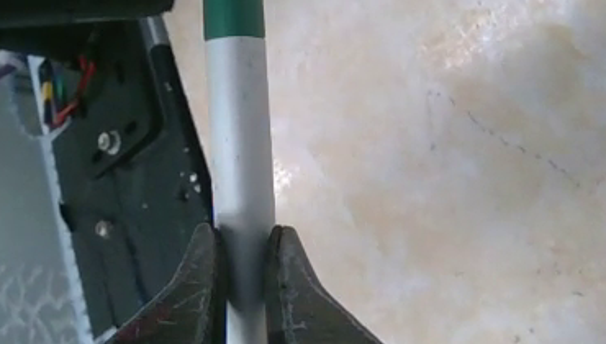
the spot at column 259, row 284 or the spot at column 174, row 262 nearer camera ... the spot at column 259, row 284
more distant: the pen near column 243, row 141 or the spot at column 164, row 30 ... the spot at column 164, row 30
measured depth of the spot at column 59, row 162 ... 0.441 m
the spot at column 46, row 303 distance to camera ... 0.442 m
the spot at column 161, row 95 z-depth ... 0.383 m
